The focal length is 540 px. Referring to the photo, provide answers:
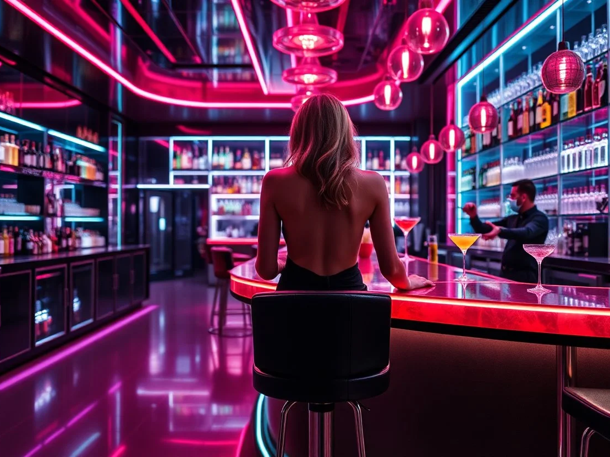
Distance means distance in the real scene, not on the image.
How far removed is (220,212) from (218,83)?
2.63 meters

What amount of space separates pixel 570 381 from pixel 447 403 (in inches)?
21.9

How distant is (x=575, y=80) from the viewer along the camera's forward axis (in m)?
2.82

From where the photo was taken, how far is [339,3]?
3.07m

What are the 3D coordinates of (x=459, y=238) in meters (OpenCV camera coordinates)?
(0.68, 0.04, 2.36)

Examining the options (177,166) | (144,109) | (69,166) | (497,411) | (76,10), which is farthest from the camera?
(177,166)

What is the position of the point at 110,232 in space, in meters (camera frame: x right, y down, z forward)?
(-3.01, 0.06, 8.39)

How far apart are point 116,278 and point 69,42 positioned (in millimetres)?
2799

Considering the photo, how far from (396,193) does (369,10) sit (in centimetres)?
501

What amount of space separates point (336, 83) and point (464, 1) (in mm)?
3589

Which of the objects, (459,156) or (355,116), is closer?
(459,156)

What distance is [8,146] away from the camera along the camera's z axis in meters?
5.21

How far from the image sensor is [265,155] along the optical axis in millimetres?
10052

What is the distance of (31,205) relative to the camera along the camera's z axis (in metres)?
5.89

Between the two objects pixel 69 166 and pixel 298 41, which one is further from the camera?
pixel 69 166

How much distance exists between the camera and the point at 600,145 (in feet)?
13.8

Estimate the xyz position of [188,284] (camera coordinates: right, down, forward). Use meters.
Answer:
(-2.24, 1.09, 10.42)

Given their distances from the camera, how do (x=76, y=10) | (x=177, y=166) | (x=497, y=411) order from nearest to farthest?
1. (x=497, y=411)
2. (x=76, y=10)
3. (x=177, y=166)

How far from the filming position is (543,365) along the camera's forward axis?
2058 millimetres

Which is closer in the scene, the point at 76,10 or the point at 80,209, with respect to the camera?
the point at 76,10

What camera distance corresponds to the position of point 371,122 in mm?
9630

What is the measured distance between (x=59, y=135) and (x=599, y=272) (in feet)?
19.7

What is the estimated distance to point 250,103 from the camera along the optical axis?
27.9 ft
